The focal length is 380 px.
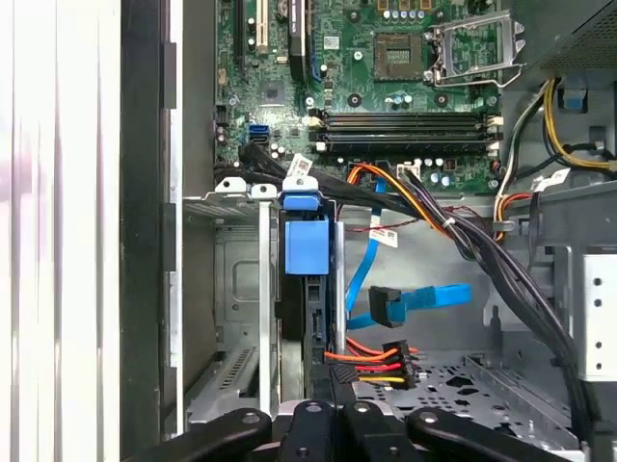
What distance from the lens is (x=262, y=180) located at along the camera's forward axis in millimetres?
273

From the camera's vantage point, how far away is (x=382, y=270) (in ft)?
1.129

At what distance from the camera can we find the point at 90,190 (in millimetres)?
350

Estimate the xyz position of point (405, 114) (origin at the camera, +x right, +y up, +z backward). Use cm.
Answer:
(8.3, 10.2, -32.1)

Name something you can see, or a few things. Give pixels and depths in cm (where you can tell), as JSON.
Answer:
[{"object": "disk", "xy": [313, 309], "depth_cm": 19.1}, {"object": "blue data cable", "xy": [425, 299]}, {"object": "grey drive cage", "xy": [236, 289], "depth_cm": 34.3}]

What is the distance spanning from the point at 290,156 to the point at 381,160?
7.7 centimetres

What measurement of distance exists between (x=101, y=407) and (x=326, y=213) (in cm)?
30.2

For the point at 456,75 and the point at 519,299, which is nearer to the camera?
the point at 519,299

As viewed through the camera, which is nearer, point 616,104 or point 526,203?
point 526,203

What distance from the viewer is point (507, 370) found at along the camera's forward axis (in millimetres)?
316

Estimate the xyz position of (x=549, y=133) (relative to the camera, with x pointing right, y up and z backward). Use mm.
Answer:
(193, 81, -300)

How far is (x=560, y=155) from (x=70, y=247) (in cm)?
42.6

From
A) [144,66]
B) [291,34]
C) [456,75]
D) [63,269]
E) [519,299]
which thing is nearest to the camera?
[144,66]

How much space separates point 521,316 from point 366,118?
19.3 cm

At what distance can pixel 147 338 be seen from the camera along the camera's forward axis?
0.171 m

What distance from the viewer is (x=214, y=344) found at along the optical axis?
0.327m

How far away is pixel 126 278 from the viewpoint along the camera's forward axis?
6.74 inches

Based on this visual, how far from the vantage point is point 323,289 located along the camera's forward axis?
19.2 centimetres
